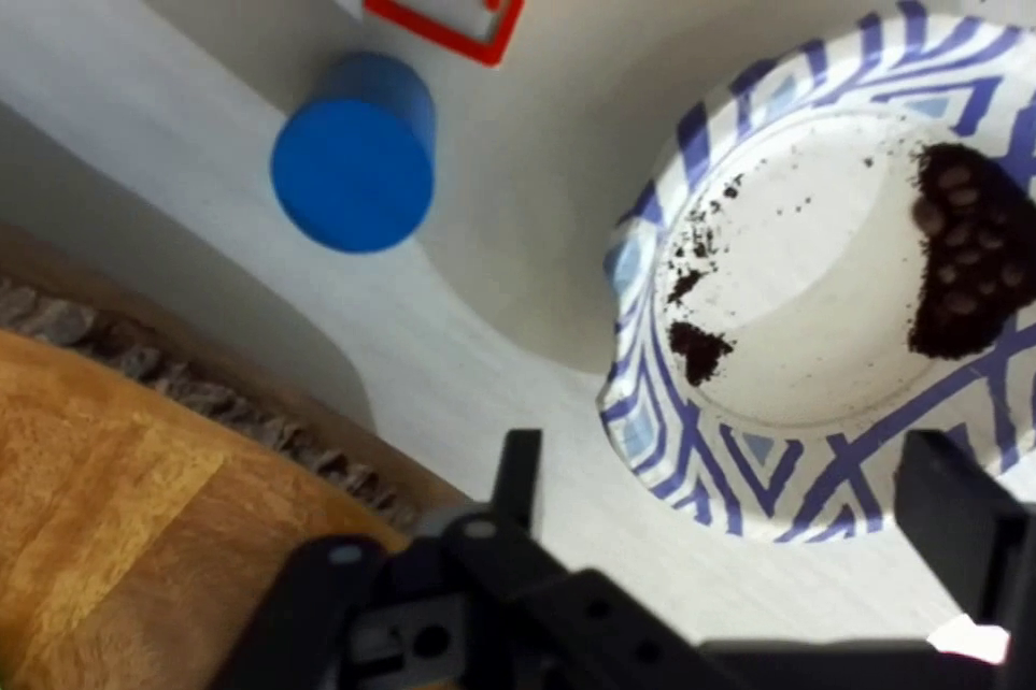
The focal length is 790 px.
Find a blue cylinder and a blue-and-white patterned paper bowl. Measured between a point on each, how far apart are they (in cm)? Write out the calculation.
Blue cylinder: at (355, 141), depth ~ 14.8 cm
Blue-and-white patterned paper bowl: at (762, 447), depth ~ 25.3 cm
Gap across the image ~ 12.0 cm
Depth gap = 25.3 - 14.8 = 10.5 cm
Straight-line distance = sqrt(gap across the image**2 + depth gap**2) = sqrt(12.0**2 + 10.5**2) = 15.9 cm
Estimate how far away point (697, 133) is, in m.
0.168
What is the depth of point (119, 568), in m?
0.241
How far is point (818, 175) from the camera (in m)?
0.225
